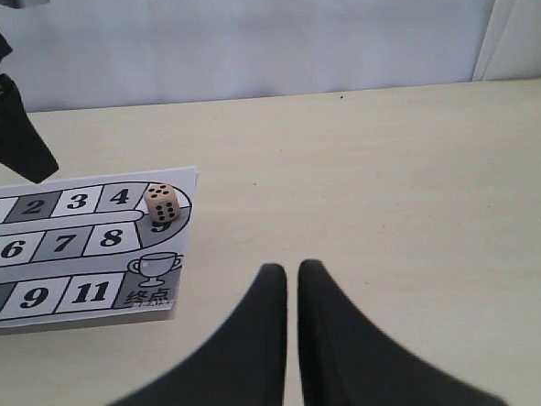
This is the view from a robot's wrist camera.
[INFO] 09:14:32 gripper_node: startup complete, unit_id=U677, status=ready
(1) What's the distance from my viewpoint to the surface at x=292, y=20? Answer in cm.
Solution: 61.1 cm
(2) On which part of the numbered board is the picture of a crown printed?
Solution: It is a trophy cup, at the lower right.
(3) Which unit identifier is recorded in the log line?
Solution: U677
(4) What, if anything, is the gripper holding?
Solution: Nothing visible.
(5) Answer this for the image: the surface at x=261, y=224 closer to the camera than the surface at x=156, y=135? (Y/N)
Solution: Y
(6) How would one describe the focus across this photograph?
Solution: The tabletop and the items on it are fairly sharp, while the dark shape at the bottom centre is strongly blurred.
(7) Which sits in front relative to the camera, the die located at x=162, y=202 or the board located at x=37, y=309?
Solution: the board
